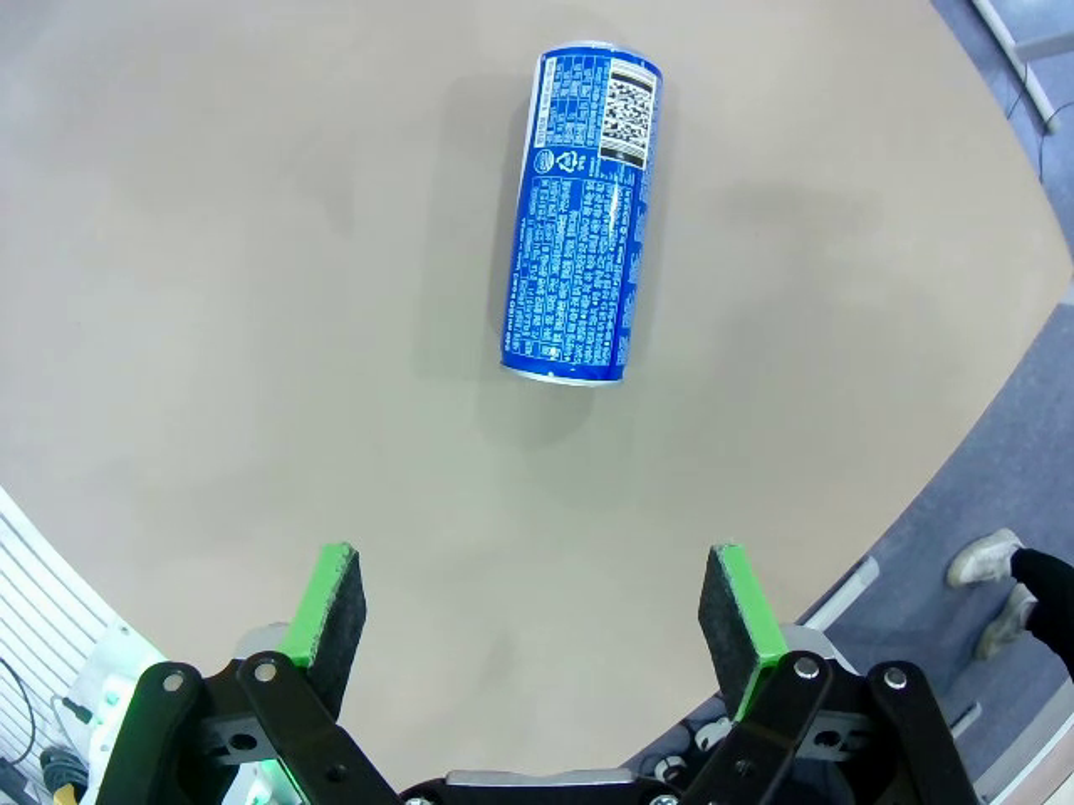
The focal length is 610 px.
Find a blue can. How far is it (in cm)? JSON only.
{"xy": [594, 104], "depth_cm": 20.8}
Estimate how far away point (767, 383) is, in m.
0.298
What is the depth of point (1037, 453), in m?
1.350
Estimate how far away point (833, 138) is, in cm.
27.2
